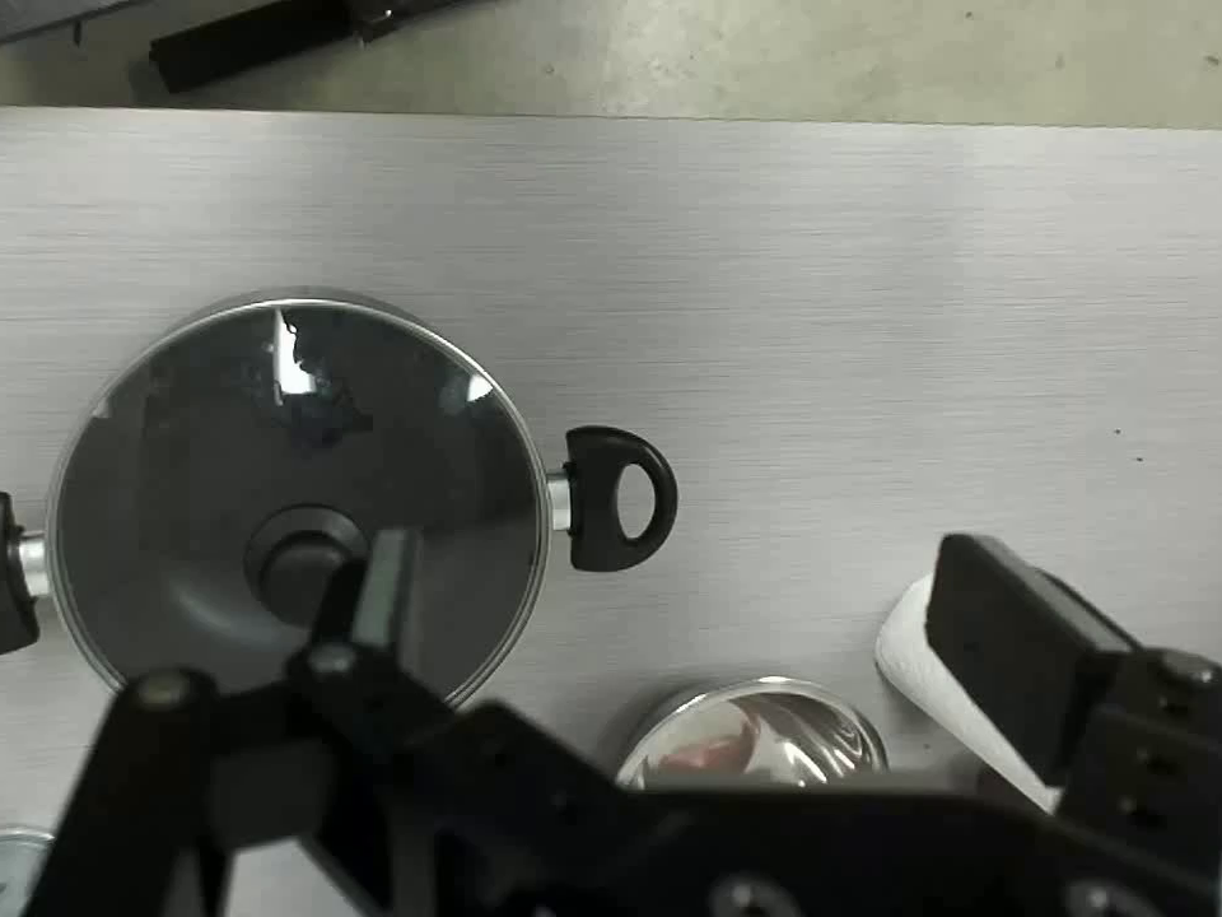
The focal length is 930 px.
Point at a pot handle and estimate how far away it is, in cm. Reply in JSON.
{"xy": [592, 508], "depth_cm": 47.7}
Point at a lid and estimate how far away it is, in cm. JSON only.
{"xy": [217, 432], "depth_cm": 47.1}
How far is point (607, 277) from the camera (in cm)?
57.7
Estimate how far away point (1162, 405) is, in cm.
67.2
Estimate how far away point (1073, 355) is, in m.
0.648
